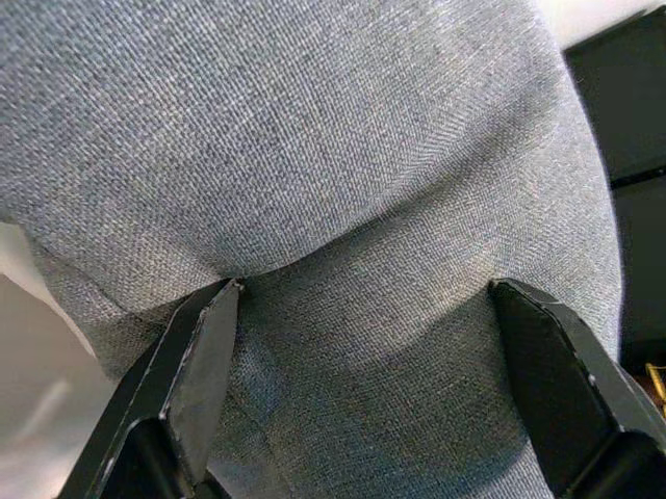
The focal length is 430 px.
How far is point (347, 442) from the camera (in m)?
0.100
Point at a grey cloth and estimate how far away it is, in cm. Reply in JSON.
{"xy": [343, 155], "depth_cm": 8.3}
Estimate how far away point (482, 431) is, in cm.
9.6
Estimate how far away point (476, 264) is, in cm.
10.6
